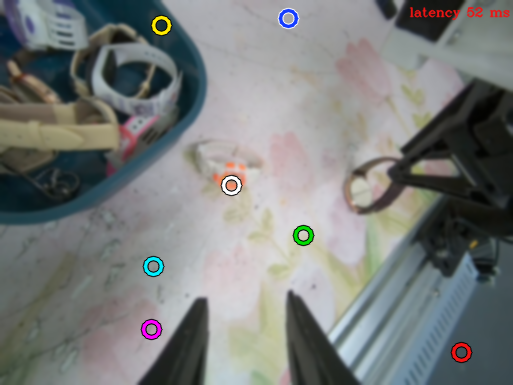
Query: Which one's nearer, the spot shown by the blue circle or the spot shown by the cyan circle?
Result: spot shown by the cyan circle
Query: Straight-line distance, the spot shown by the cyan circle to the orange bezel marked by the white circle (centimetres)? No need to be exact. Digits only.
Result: 10
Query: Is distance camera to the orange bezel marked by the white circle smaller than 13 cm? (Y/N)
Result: N
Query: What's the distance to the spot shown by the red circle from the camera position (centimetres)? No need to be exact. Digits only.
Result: 30
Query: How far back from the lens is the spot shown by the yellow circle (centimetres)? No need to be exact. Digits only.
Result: 16
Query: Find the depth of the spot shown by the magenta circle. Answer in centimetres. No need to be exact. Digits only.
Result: 17
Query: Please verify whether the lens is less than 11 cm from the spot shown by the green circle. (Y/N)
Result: N
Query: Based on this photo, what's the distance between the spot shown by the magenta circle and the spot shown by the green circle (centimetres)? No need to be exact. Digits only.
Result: 16
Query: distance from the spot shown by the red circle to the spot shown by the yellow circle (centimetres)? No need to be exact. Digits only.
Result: 49
